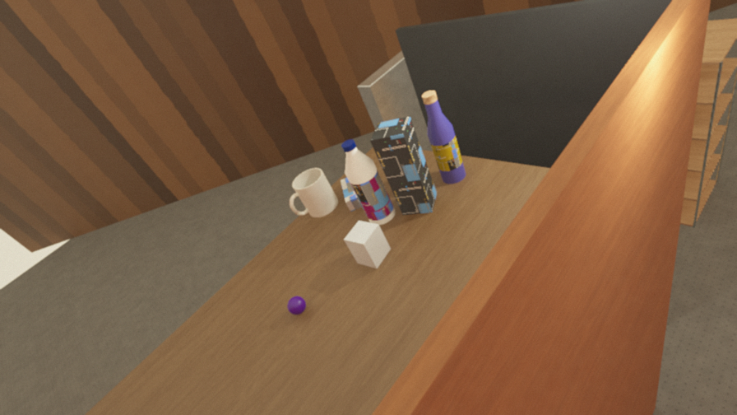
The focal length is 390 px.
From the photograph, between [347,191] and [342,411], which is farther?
[347,191]

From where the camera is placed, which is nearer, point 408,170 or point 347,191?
point 408,170

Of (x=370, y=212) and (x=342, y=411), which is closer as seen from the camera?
(x=342, y=411)

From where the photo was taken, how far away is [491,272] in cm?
27.7

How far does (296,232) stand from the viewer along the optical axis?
1059mm

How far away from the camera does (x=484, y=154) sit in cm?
133.7

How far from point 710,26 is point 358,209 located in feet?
4.79

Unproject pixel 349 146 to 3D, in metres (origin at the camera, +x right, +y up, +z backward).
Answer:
(-0.040, 0.132, -0.838)

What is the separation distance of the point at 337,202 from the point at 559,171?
2.630 ft

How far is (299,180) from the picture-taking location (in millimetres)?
1081

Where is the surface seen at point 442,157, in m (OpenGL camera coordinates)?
(0.173, 0.117, -0.919)

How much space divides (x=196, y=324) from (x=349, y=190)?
49.7 cm

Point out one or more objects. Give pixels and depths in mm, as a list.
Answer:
- mug (313, 194): 1026 mm
- bottle (442, 142): 890 mm
- block (368, 244): 808 mm

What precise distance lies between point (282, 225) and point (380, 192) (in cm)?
209.4

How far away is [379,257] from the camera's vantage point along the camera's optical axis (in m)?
0.84

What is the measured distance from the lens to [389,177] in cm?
87.3

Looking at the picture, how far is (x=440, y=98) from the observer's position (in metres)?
1.30

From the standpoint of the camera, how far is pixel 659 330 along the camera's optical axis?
0.91 meters
